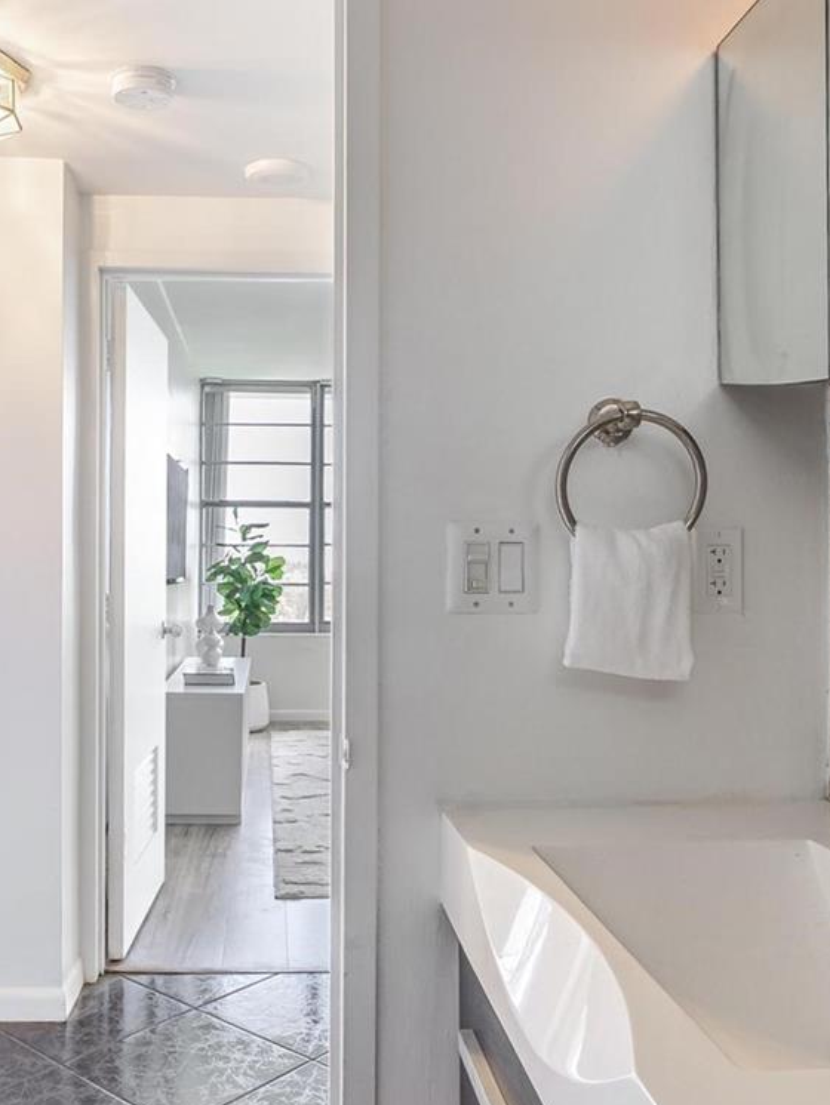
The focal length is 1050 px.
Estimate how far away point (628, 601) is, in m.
1.31
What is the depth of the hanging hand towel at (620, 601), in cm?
133.5
